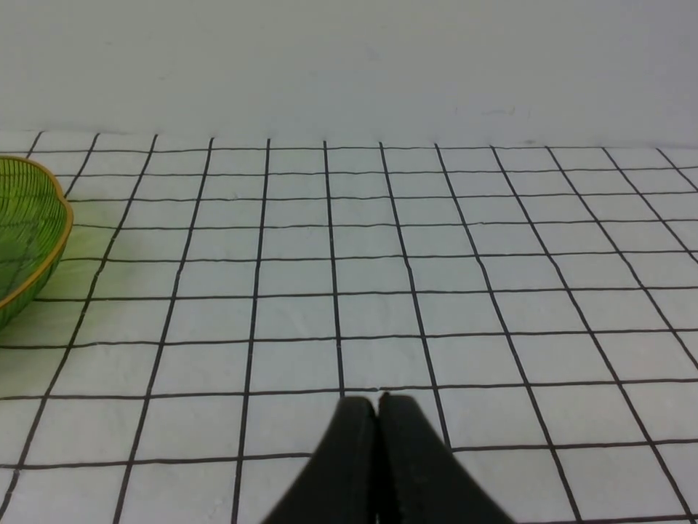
Quick one: depth of pixel (467, 491)? In inches, please. Format: JSON
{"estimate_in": 3.2}

Pixel (69, 117) is how far from the camera? In inches, please. Format: JSON
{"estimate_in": 21.9}

Which is nearer to us in this shot, pixel (214, 161) or pixel (364, 226)? Format: JSON
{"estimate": "pixel (364, 226)"}

If you stretched a string from pixel (214, 161) straight to pixel (467, 491), how long would it be? In inches, please. Format: JSON
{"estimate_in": 18.8}

Is the distance from the camera to pixel (392, 323) smaller than the distance from the camera to pixel (422, 193)? Format: JSON
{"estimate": true}

